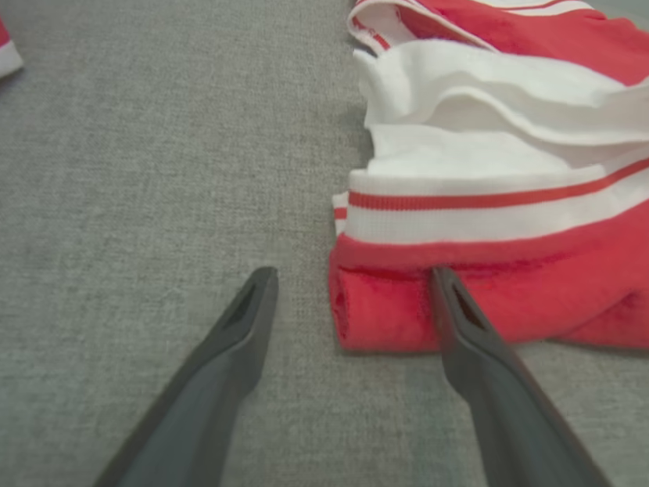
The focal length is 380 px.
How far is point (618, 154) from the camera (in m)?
0.127
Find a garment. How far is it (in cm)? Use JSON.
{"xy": [551, 180], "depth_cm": 11.0}
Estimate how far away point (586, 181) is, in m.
0.118
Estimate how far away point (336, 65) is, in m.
0.165
